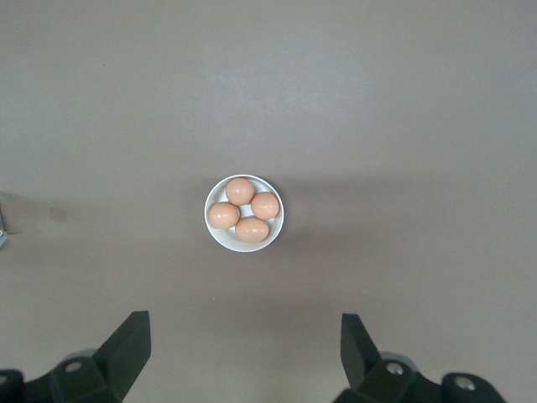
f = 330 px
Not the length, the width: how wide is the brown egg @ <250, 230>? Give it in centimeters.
It measures about 5.1 cm.

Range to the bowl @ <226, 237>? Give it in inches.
20.0 in, roughly.

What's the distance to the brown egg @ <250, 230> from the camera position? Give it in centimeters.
It's about 48.8 cm away.

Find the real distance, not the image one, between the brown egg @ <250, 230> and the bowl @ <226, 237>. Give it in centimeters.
They're about 4.5 cm apart.

